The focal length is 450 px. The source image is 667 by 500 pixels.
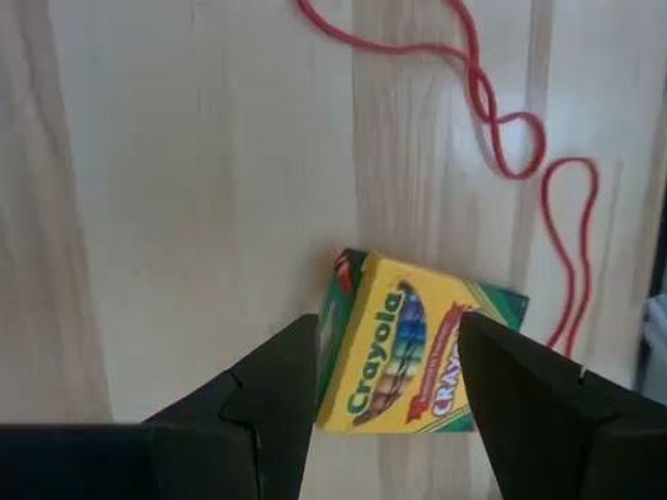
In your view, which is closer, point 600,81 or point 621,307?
point 600,81

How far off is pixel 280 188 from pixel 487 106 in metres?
0.099

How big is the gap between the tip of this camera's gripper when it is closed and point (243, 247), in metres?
0.064

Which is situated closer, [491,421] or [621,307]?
[491,421]

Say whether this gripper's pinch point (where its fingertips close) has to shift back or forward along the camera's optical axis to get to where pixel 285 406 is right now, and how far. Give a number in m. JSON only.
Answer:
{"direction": "back", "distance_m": 0.038}

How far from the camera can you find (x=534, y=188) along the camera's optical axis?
21.4cm

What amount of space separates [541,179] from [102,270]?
191mm

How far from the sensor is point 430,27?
0.167m

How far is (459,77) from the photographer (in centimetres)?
17.9

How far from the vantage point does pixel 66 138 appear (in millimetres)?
121

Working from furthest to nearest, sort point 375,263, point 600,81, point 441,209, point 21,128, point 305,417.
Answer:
point 600,81, point 441,209, point 375,263, point 21,128, point 305,417

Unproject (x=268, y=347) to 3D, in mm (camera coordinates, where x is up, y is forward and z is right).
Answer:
(-18, 84, -12)

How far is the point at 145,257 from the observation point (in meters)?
0.136

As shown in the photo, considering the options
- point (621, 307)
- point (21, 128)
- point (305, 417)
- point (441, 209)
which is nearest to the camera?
point (305, 417)

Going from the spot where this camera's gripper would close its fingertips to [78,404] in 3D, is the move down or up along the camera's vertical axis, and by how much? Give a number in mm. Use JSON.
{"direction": "down", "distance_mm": 26}

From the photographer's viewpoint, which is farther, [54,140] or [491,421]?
[54,140]

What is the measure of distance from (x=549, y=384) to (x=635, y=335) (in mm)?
288

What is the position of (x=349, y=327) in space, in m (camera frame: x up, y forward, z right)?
(-0.028, 0.166, 0.006)

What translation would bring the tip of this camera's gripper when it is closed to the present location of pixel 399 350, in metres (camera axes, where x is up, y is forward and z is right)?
(-0.019, 0.066, 0.011)

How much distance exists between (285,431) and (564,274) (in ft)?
0.708

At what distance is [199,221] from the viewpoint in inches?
5.57

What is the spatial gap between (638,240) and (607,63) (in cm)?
11.5

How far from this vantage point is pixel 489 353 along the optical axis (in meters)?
0.087

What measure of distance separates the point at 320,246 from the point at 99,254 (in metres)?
0.070

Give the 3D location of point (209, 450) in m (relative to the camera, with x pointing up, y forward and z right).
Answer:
(-0.019, 0.043, -0.012)

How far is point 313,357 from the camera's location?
8.9 cm

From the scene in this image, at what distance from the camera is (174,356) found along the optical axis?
0.146 meters
